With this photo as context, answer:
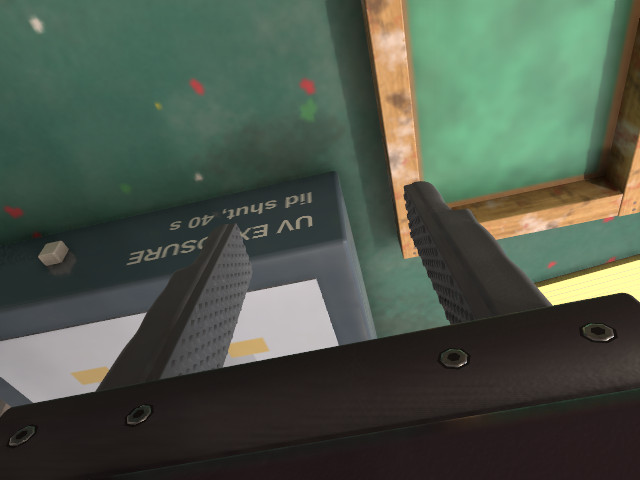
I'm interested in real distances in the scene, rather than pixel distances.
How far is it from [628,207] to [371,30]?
0.283 m

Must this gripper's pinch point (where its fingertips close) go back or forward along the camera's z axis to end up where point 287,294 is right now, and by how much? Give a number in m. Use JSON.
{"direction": "forward", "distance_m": 0.162}

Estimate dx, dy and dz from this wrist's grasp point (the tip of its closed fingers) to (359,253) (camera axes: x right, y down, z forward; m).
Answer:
(0.039, 0.018, 0.274)

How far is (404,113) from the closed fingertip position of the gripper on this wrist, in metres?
0.179

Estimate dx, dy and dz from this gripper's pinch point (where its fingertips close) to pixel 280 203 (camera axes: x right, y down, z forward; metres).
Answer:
(-0.035, -0.026, 0.185)

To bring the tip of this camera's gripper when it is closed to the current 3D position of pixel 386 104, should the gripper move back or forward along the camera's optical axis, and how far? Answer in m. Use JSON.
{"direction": "forward", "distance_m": 0.138}

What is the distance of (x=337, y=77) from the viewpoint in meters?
0.341

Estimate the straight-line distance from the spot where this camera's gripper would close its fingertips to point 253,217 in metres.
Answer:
0.188

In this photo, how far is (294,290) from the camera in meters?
0.345

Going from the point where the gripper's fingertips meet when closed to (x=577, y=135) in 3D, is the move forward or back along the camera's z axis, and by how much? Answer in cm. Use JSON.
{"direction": "forward", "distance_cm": 19.6}

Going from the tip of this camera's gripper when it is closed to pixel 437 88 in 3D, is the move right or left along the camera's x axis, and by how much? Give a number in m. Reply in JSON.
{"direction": "right", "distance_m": 0.090}

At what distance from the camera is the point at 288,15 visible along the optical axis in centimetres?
31.2

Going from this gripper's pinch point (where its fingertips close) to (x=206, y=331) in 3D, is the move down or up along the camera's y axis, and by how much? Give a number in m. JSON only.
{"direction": "down", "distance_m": 0.030}

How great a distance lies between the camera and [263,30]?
1.041ft

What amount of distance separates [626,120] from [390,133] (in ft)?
0.645

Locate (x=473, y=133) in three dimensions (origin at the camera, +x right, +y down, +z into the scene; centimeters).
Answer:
(12.9, -9.0, 37.5)

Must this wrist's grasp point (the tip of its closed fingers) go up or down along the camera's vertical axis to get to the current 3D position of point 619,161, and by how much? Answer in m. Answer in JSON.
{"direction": "up", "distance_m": 0.063}

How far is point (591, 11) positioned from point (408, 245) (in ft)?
0.731

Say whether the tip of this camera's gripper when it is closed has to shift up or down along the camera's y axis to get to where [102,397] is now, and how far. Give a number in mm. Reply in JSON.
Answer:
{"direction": "down", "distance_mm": 32}

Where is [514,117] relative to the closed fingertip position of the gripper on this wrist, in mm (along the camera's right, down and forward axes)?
(158, -97, 182)
